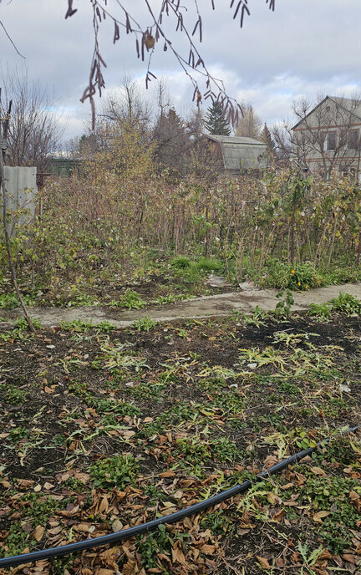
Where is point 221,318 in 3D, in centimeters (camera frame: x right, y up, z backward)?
(41, -31, -437)

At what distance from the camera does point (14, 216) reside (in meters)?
5.24

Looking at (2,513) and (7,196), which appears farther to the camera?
(7,196)

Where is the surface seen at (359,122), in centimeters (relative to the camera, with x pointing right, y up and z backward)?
(1043, 961, -2573)

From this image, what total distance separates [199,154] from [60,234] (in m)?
19.0

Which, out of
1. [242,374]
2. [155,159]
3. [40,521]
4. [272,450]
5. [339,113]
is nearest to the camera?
[40,521]

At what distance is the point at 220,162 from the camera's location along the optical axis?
27.3m

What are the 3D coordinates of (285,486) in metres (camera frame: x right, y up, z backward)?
(0.49, -0.92, -2.05)

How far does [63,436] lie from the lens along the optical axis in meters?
2.41

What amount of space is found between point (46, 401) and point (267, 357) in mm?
1718

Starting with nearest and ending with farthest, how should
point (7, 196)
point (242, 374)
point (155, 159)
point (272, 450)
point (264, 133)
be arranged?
point (272, 450) < point (242, 374) < point (7, 196) < point (155, 159) < point (264, 133)

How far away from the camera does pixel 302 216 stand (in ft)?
20.6

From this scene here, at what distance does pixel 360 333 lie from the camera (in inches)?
162

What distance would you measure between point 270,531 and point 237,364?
1607 mm

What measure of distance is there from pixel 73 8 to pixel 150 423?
208 cm

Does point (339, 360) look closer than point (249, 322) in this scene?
Yes

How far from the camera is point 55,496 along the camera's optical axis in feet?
6.44

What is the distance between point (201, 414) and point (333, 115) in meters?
26.9

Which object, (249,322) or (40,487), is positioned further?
(249,322)

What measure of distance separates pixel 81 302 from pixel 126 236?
71.2 inches

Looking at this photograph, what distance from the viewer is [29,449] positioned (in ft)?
7.51

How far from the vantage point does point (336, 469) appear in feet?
7.19

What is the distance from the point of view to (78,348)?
3580 millimetres
